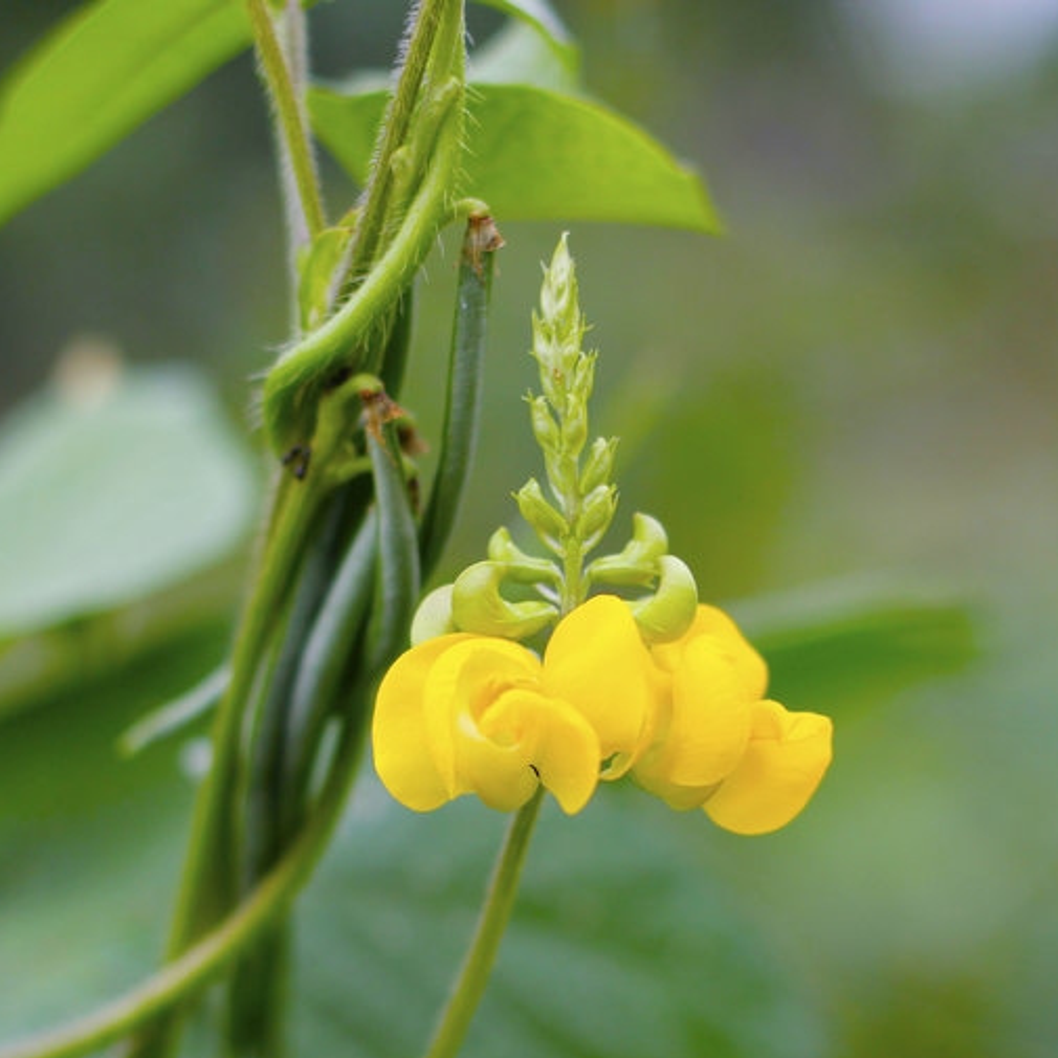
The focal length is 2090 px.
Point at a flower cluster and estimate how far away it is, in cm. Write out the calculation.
Location: (600, 721)
Edge pixels: (378, 709), (830, 734)
Apparent size = √((830 - 378)² + (734 - 709)²) = 453 px
Actual size ≈ 4.0 cm
Distance = focal length × actual size / apparent size = 2090 × 4.0 / 453 = 18.5 cm
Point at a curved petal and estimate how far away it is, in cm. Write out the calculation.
Location: (409, 730)
Edge pixels: (407, 805), (411, 648)
Apparent size = √((411 - 407)² + (805 - 648)²) = 157 px
Actual size ≈ 1.4 cm
Distance = focal length × actual size / apparent size = 2090 × 1.4 / 157 = 18.6 cm
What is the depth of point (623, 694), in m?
0.183
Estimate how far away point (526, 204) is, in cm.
22.8
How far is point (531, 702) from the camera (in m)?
0.182
